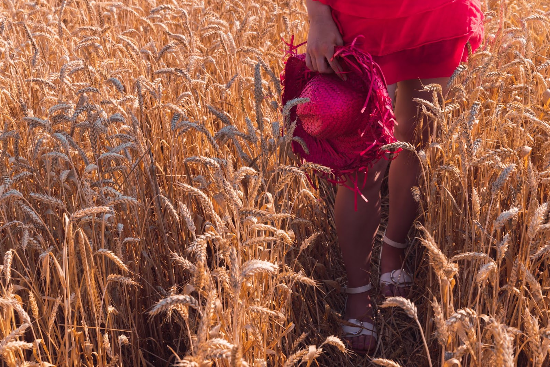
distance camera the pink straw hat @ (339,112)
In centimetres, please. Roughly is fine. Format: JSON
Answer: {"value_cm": 165}
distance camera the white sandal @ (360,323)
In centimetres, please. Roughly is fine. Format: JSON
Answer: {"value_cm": 187}
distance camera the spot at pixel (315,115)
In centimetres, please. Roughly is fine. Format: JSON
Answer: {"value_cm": 167}
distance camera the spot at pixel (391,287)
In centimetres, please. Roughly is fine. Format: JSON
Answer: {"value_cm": 195}
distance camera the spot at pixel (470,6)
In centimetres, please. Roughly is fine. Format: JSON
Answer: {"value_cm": 173}
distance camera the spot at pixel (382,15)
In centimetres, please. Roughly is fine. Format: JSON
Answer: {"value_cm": 165}
